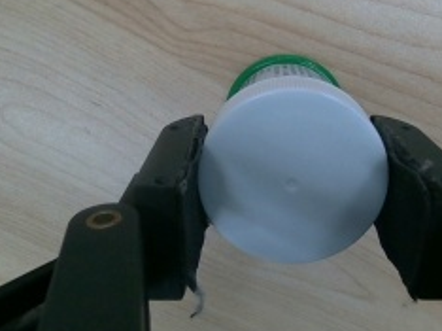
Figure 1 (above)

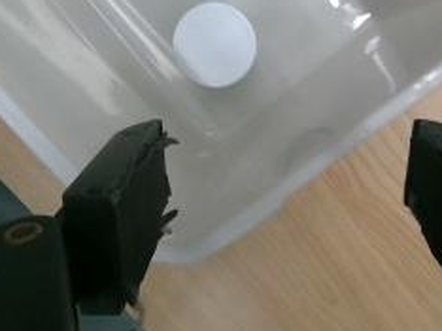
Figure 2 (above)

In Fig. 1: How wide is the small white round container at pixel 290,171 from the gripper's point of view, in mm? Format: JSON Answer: {"estimate_mm": 36}
